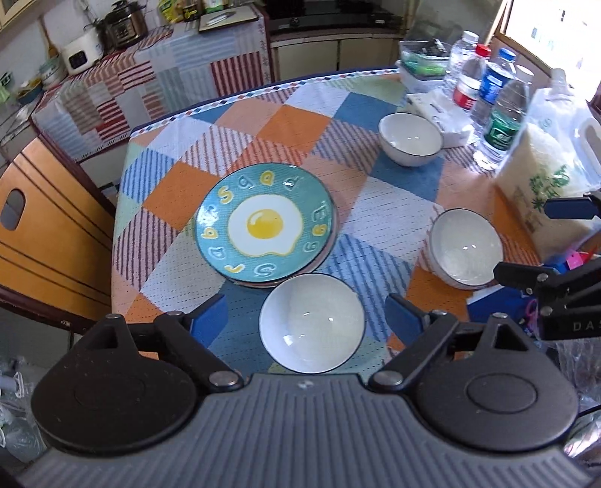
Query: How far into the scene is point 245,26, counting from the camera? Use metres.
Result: 1.001 m.
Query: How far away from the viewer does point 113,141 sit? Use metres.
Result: Somewhere near 1.235 m.
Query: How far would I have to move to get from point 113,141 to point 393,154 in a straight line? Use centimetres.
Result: ~149.2 cm
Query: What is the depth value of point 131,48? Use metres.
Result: That's 0.985 m.
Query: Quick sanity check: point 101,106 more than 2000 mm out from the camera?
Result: no
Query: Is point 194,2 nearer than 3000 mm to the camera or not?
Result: yes
